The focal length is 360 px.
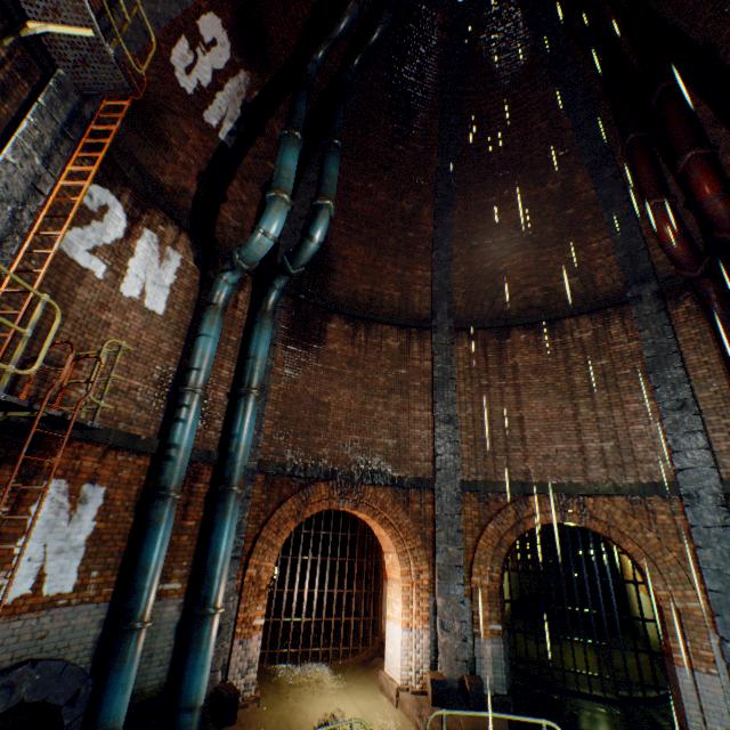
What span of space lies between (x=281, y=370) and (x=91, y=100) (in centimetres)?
635

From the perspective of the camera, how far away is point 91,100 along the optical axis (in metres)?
6.23

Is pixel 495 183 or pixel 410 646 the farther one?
pixel 495 183

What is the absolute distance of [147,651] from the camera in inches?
252

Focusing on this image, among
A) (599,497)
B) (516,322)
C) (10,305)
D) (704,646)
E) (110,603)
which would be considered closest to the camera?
(10,305)

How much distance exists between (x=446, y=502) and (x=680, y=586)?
4.90m

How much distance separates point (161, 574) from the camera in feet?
22.3

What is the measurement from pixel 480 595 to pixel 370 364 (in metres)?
6.63

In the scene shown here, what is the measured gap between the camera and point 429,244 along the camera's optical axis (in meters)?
12.7

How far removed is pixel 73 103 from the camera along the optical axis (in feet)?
19.3

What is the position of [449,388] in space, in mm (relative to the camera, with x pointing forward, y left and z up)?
(10938, -2546, -701)

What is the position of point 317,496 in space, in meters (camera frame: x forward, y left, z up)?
(9.12, 1.18, -3.29)

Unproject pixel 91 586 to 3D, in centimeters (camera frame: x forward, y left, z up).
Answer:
(592, 443, -360)

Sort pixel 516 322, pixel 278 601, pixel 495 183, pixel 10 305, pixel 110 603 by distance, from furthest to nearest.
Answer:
pixel 278 601 > pixel 495 183 > pixel 516 322 > pixel 110 603 > pixel 10 305

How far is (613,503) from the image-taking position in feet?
28.5

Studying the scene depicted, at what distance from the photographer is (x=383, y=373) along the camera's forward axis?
1118 cm

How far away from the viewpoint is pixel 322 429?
991 cm

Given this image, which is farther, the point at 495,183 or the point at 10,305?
the point at 495,183

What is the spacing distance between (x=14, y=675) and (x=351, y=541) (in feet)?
36.0

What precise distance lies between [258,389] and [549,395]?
7.91 m

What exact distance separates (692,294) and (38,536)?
1398cm

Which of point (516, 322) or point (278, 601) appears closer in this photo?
point (516, 322)

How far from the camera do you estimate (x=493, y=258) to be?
12.3 m
